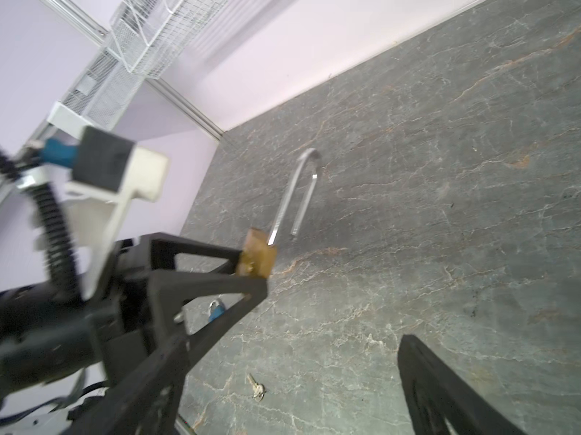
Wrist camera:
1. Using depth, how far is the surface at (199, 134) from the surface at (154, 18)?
My estimate is 36.2 cm.
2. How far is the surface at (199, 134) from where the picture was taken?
Maybe 89.8 cm.
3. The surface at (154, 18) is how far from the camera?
That's 57.1 cm.
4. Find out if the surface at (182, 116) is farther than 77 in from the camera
no
